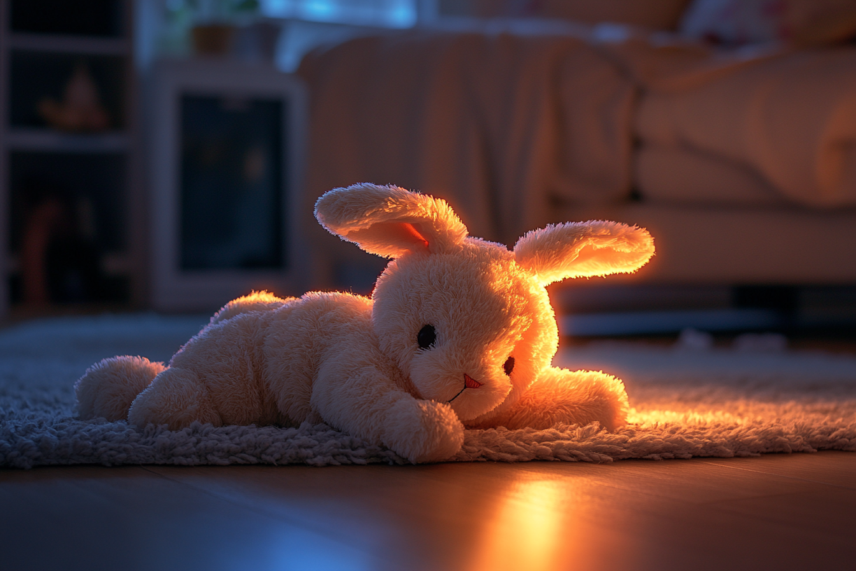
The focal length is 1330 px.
> Between point [385, 415] and the stuffed bunny toy seen at [391, 338], how far is it in mm? A rough figure will do. Write numbers in words.
Fifty-one millimetres
> Judging from the image, how far is point [439, 392] from point [485, 364] in mm? A rough figure will do. Write numbers in words.
Thirty-one millimetres
> Work out how far the stuffed bunny toy is from the camera's viewpoint. Measure in mm. A rough figure will do. Write numbers in words.
Seven hundred seventy-seven millimetres
